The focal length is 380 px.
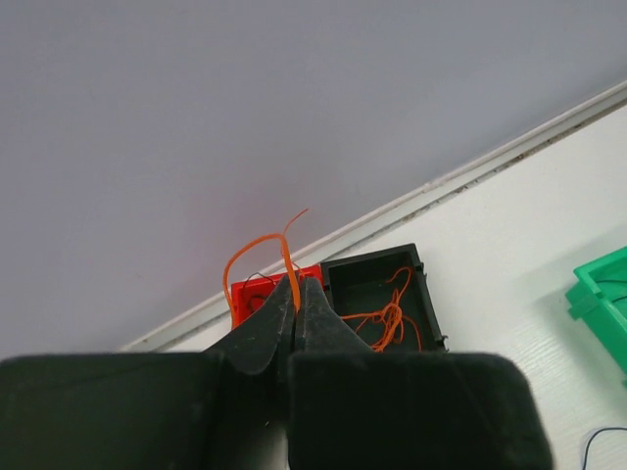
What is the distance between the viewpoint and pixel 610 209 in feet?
1.653

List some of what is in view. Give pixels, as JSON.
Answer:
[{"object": "orange cable", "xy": [268, 237]}]

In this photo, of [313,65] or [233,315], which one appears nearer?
[313,65]

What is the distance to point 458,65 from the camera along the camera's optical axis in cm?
41.1

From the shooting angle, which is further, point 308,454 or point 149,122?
point 149,122

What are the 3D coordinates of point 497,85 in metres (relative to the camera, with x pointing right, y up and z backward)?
(0.222, 0.190, -0.467)

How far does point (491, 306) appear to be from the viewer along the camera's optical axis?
1.597ft

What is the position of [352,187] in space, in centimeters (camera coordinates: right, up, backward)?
(4.8, 7.1, -51.7)

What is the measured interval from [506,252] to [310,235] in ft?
0.894

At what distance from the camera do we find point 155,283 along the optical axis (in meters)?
0.501

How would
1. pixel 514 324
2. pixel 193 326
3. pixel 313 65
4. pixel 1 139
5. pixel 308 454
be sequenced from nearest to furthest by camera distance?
1. pixel 308 454
2. pixel 1 139
3. pixel 313 65
4. pixel 514 324
5. pixel 193 326

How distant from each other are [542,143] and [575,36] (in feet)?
0.509

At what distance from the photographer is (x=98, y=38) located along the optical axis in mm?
249

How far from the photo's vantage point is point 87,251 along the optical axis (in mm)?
402

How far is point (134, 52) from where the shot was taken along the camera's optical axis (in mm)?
266

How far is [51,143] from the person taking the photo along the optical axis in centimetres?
29.3

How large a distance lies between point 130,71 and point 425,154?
381 mm

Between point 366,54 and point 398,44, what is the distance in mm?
33
